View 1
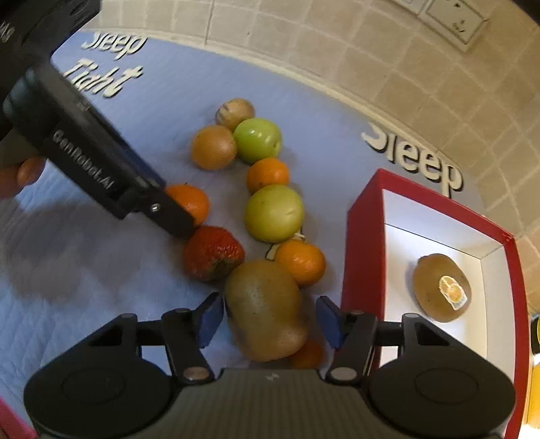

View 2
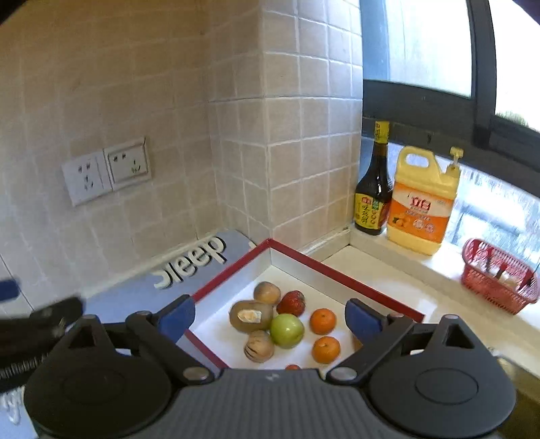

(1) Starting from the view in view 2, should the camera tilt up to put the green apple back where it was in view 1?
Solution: No.
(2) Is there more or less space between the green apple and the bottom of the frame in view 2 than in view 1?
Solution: Less.
